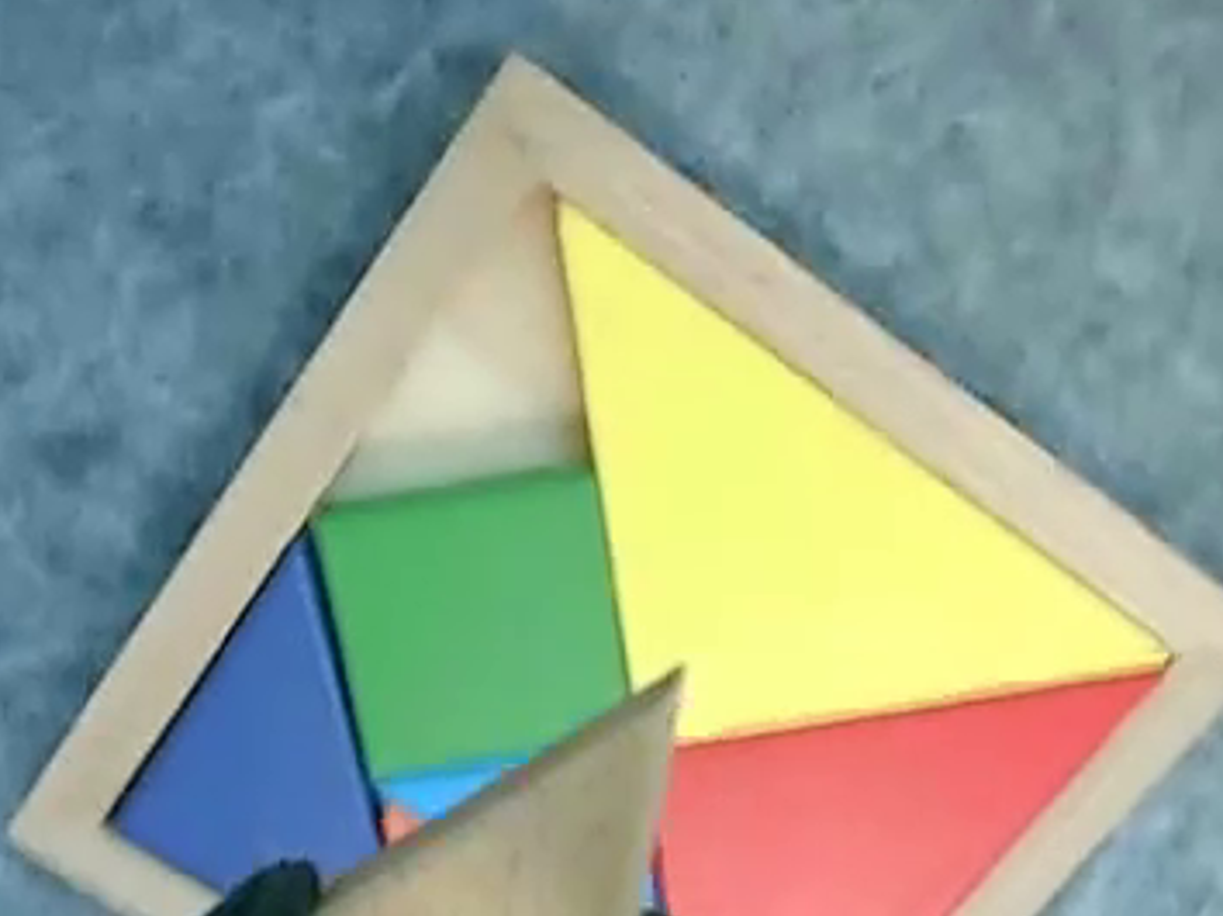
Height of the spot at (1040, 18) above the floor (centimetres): 0.0
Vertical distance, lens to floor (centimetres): 19.7
